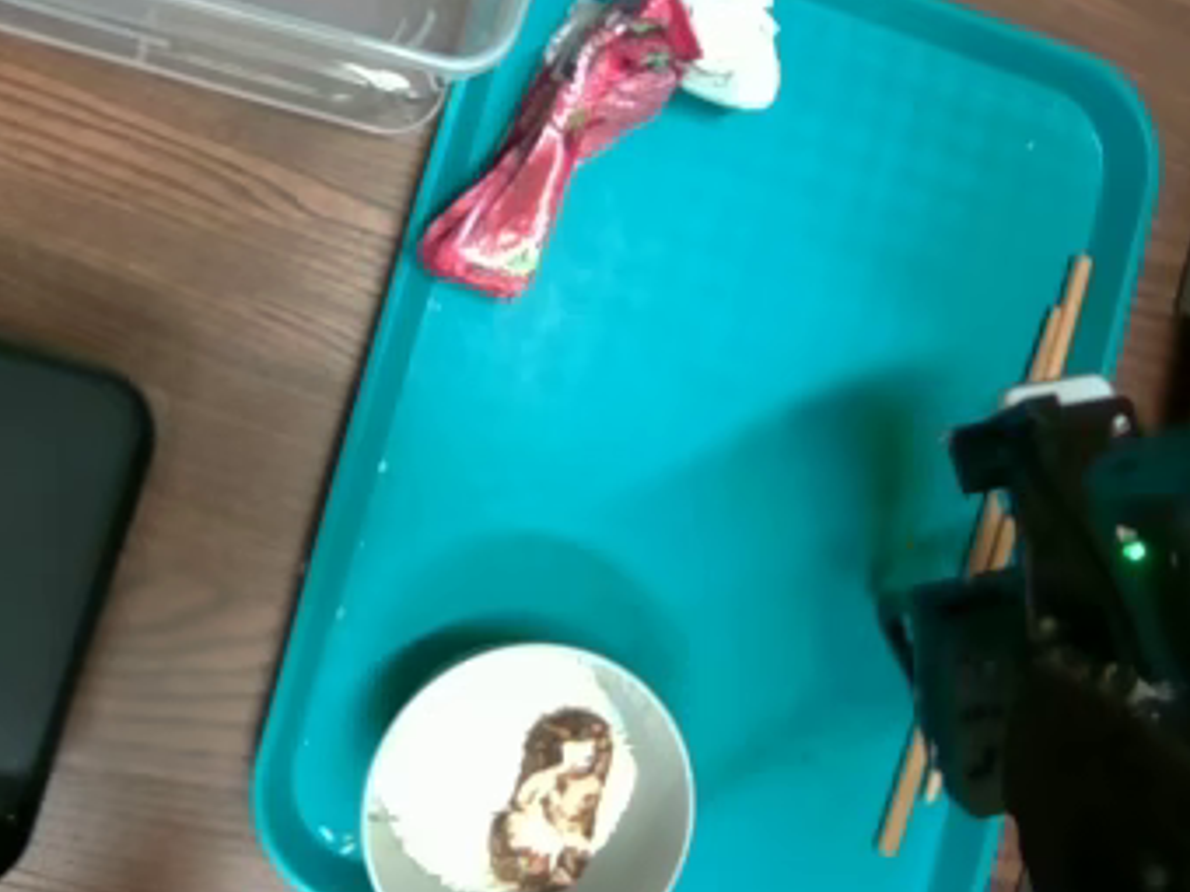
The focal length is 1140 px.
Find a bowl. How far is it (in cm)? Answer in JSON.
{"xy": [446, 760], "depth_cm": 42.9}
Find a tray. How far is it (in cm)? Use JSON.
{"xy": [649, 487], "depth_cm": 46.3}
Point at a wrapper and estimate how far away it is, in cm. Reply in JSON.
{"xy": [624, 54], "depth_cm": 42.2}
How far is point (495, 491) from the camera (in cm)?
45.3
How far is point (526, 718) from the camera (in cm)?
43.2
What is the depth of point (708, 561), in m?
0.47
